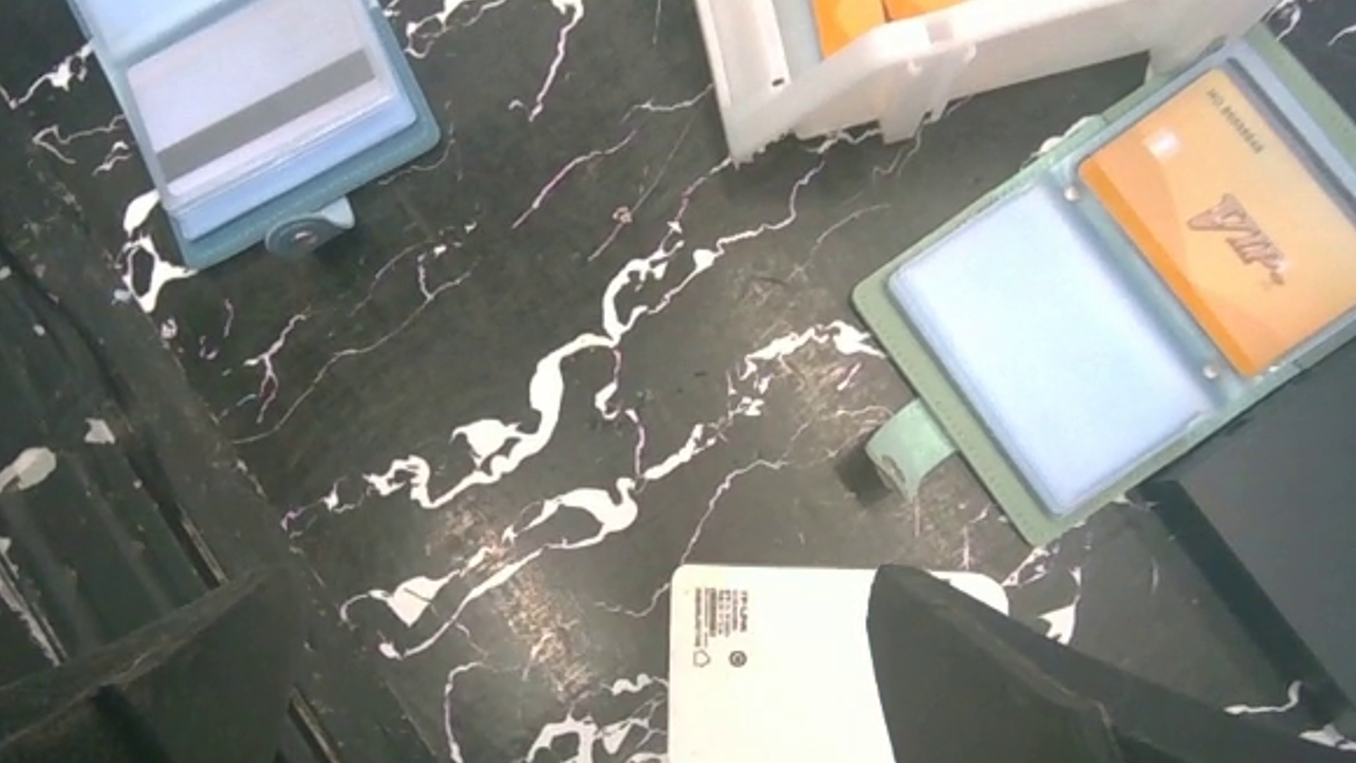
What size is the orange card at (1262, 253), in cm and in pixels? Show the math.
True size ≈ 8.5 cm
Opposite edges: (1150, 116), (1323, 327)
Apparent size = √((1323 − 1150)² + (327 − 116)²) = 273 px
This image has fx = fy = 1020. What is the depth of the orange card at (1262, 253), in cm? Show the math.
Depth = focal length × true size / apparent size = 1020 × 8.5 / 273 = 31.8 cm
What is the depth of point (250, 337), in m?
0.369
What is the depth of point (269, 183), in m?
0.359
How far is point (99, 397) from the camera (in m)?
0.379
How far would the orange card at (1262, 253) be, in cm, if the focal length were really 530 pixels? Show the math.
Depth = focal length × true size / apparent size = 530 × 8.5 / 273 = 16.5 cm
